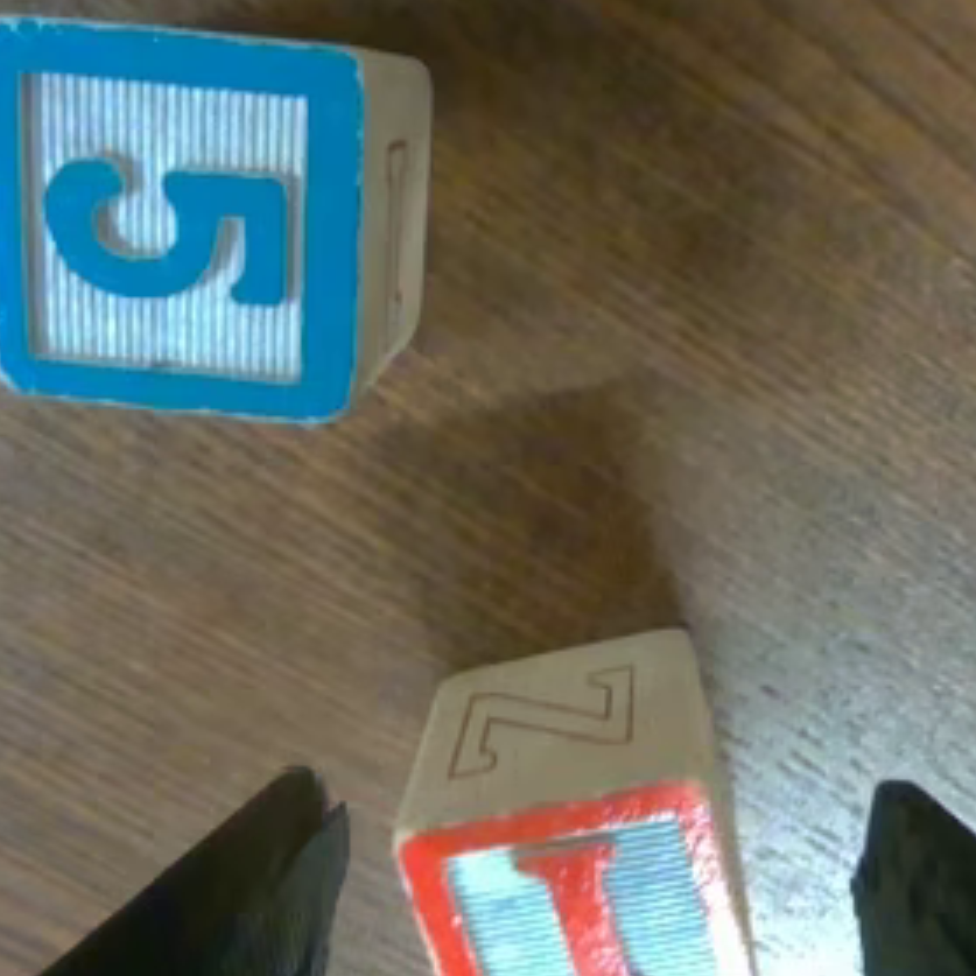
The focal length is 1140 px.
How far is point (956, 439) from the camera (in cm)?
12.3
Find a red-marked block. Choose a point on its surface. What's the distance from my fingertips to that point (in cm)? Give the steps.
Where the fingertips would meet: pixel (589, 837), depth ≈ 9.5 cm
Red-marked block: pixel (575, 914), depth ≈ 10.6 cm
Forward = object depth − fingertip depth = 10.6 − 9.5 = 1.1 cm
Right of the fingertips ≈ -0.1 cm
Down from the fingertips ≈ 1.1 cm
Straight-line distance = √(forward² + right² + down²) = √(1.1² + (-0.1)² + 1.1²) = 1.6 cm
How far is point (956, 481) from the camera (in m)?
0.125
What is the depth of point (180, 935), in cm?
6.5
